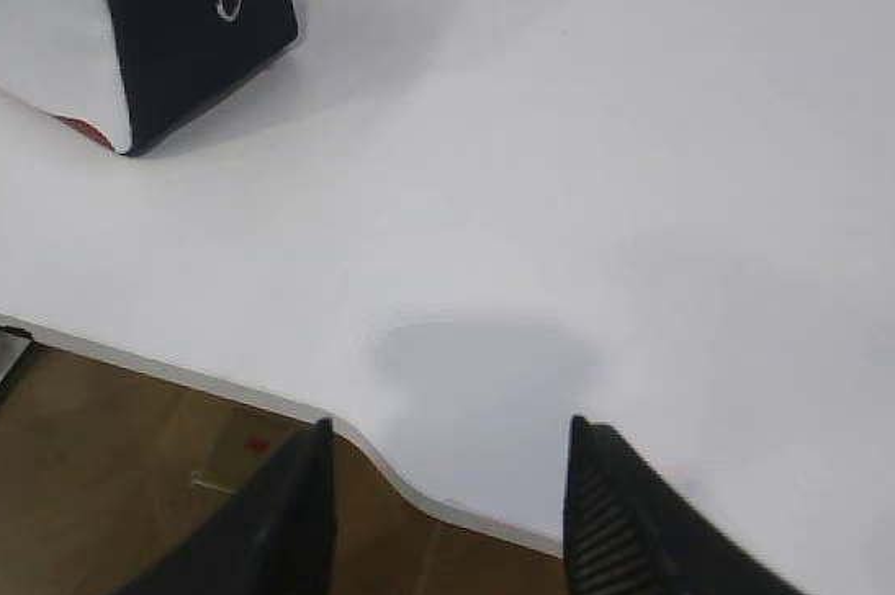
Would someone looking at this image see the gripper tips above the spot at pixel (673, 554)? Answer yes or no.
Yes.
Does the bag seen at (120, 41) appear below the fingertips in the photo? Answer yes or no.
No.
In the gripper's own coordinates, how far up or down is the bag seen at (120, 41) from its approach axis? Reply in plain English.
The up/down move of the end effector in its own frame that lines it up with the bag seen at (120, 41) is 3.3 centimetres up.
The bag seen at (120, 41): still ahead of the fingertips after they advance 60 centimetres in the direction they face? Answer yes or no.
No
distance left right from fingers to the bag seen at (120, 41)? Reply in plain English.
For the fingers to line up with the bag seen at (120, 41), the hand should shift 14.3 centimetres to the left.
